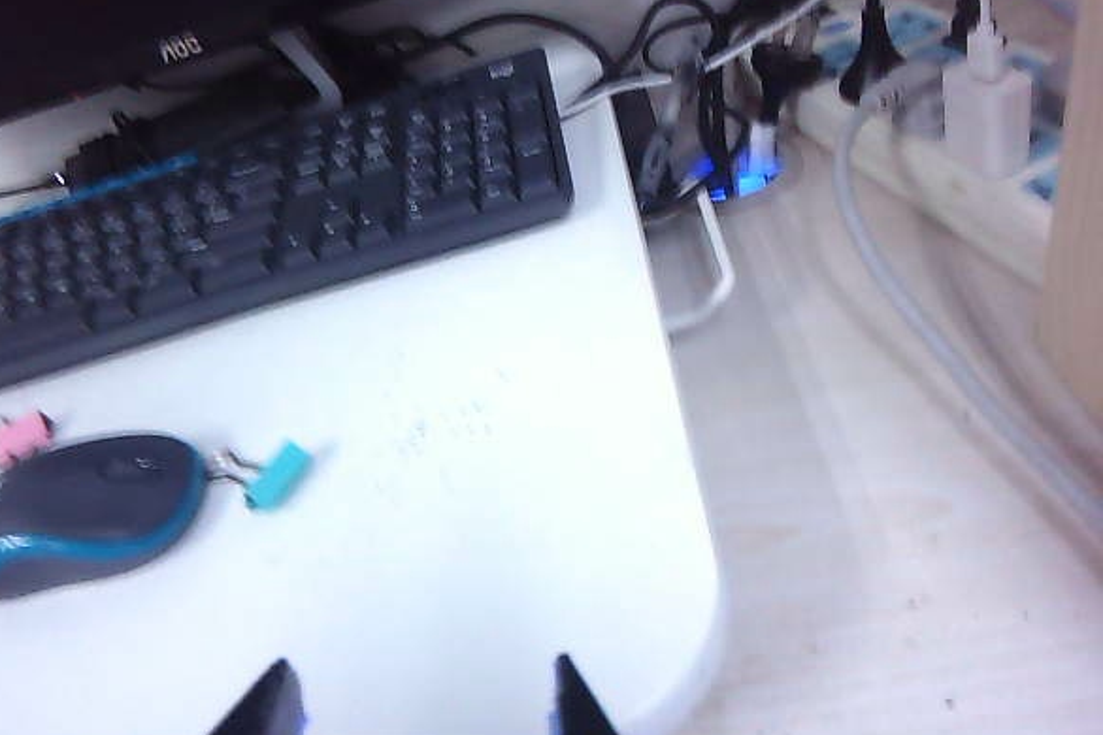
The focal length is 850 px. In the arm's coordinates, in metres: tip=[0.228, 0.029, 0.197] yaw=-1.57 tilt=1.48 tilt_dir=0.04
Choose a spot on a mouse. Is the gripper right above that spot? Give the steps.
Mouse: pixel (82, 511)
Where the gripper would land: below the image
Offset right in the image ≈ -0.187 m
Offset up in the image ≈ 0.150 m
Image right, in the arm's axes = (cos(yaw), sin(yaw)) = (cos(-1.57), sin(-1.57)) = (0.001, -1.000)
Image up, in the arm's axes = (-sin(yaw), cos(yaw)) = (1.000, 0.001)
Move = offset right · image right + offset up · image up = -0.187 · (0.001, -1.000) + 0.150 · (1.000, 0.001) = (0.150, 0.187) m
New position = tip + move = (0.228, 0.029) + (0.150, 0.187) = (0.378, 0.216) m
Length of the move = √(0.150² + 0.187²) = 0.240 m
Lined up (within 0.02 m)? 0.240 ≥ 0.02, so no
